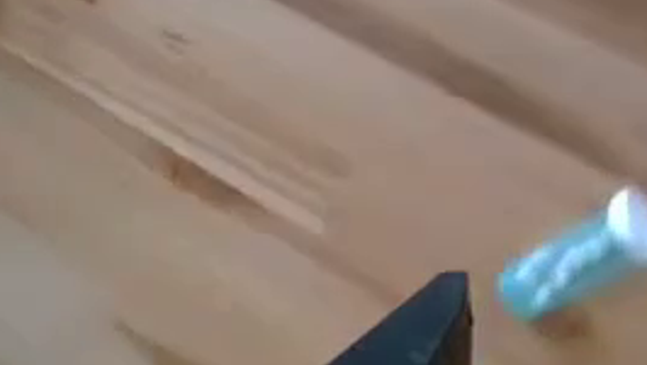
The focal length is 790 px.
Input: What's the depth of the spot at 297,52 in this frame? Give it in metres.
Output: 0.346 metres
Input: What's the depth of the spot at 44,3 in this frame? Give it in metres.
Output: 0.422 metres
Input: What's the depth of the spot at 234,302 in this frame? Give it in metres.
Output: 0.394 metres
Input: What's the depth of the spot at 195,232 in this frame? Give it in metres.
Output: 0.398 metres
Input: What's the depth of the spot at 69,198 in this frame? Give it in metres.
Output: 0.440 metres
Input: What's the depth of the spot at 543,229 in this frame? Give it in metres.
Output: 0.299 metres
